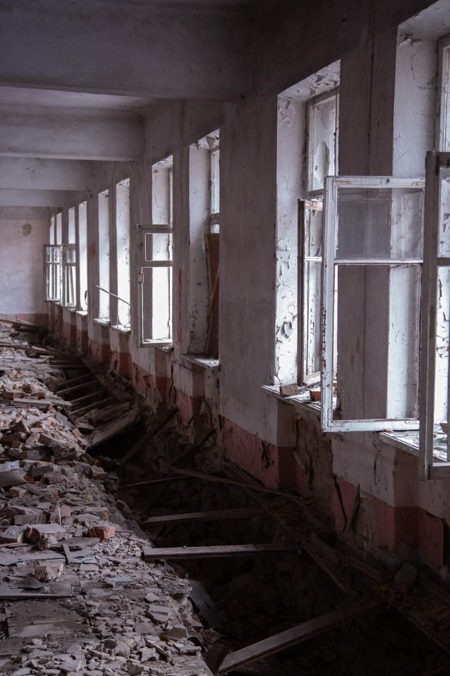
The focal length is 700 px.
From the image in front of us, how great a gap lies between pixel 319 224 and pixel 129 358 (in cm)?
709

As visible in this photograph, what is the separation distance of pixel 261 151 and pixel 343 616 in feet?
12.4

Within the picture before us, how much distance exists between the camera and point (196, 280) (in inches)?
323

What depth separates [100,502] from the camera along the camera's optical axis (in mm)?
6558

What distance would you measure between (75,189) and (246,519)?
10.3 metres

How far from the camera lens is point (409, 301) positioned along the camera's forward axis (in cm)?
425

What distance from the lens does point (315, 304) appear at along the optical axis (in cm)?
577

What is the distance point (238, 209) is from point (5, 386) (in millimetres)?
6153

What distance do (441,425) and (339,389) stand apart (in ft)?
3.03

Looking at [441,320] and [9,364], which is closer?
[441,320]

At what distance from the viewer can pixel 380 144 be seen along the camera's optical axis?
13.7ft

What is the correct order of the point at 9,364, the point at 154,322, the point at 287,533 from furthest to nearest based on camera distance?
the point at 9,364
the point at 154,322
the point at 287,533

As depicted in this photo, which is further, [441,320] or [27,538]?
[27,538]

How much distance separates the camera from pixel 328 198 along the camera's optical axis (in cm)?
401

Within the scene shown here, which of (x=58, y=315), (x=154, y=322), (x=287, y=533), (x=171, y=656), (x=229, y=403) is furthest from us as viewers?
(x=58, y=315)

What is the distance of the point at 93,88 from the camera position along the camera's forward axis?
5689 mm

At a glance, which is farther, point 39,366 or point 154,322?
point 39,366

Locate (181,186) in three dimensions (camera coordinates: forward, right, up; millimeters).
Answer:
(8375, -515, 1805)

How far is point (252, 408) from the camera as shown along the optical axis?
644 cm

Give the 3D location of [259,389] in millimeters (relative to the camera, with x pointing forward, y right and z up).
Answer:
(6221, 307, -455)

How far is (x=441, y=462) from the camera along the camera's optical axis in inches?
134

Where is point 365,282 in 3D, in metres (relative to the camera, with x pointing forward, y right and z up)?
(4.42, 0.89, 0.35)

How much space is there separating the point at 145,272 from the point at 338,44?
19.3 ft
